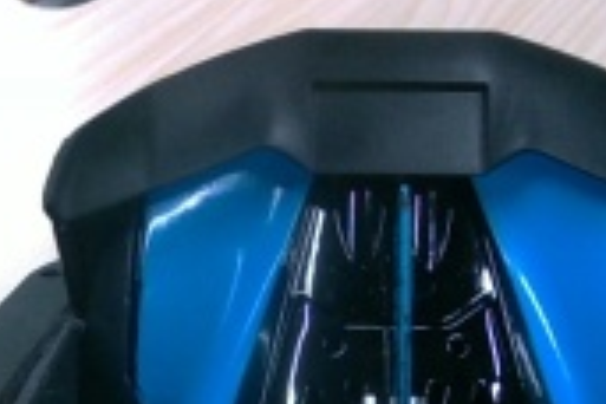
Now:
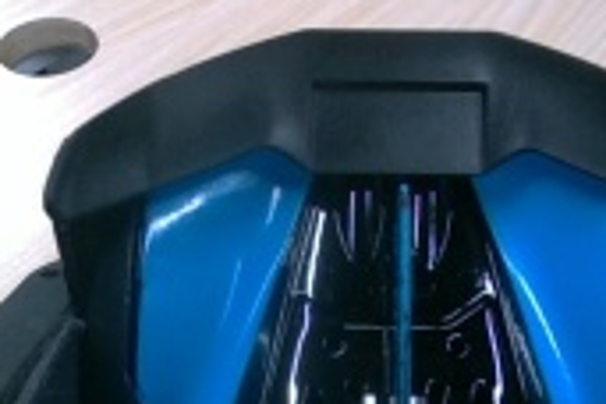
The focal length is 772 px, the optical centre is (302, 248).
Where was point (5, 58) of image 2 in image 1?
out of view
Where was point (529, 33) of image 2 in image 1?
out of view
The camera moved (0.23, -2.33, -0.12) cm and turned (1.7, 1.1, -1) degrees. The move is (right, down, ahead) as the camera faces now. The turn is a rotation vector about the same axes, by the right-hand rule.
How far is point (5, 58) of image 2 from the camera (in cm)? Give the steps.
Match in image 1: out of view, so can't triangulate
Estimated depth ≈ 38.1 cm
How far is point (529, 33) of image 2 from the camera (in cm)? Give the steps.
Match in image 1: out of view, so can't triangulate
Estimated depth ≈ 42.2 cm
